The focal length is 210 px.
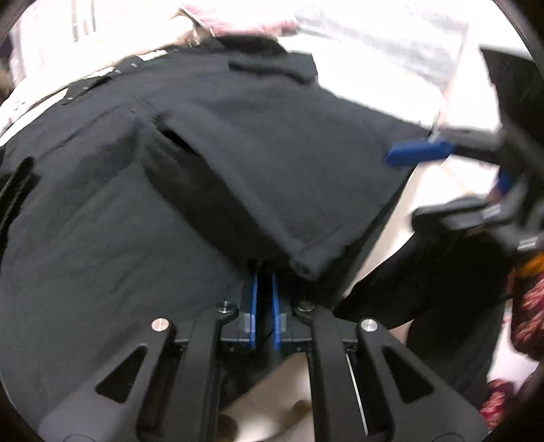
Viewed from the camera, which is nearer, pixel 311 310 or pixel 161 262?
pixel 311 310

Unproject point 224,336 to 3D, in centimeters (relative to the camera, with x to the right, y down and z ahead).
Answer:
(-1.5, 4.2, 6.5)

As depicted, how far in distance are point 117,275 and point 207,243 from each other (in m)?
0.064

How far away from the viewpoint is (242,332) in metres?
0.067

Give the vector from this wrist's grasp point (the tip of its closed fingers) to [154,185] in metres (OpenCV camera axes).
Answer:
(-0.085, -0.059, 0.013)

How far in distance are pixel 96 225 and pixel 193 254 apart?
0.084 meters

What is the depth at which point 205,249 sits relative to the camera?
0.405ft

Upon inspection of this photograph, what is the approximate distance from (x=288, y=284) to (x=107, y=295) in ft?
0.355

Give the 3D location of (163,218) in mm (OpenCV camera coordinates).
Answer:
(-70, 0, 131)

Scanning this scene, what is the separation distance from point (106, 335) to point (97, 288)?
30 millimetres

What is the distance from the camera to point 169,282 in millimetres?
108

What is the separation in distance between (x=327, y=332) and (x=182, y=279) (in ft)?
0.276

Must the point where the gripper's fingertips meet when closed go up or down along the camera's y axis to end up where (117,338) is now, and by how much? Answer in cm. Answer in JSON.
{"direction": "down", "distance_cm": 3.4}

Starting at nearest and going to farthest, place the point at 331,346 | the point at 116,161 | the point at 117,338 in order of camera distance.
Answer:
1. the point at 331,346
2. the point at 117,338
3. the point at 116,161

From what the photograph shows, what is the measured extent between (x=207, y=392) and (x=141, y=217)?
0.123 metres

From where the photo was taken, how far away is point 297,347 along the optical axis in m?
0.065

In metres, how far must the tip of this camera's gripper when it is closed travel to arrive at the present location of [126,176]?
0.139

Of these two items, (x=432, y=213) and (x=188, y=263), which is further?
(x=188, y=263)

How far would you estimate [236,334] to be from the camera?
0.066m

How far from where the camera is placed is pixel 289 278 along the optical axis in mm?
98

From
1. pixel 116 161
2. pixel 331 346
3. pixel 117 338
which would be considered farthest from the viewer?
pixel 116 161

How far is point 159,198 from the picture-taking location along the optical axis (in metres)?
0.139

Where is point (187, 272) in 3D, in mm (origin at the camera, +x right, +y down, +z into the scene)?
(-46, 32, 113)

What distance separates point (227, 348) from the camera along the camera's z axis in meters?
0.065

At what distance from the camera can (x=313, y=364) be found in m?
0.053

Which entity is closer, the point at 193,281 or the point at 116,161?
the point at 193,281

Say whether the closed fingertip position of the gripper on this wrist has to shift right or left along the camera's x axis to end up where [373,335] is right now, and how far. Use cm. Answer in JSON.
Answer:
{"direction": "right", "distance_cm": 3.8}
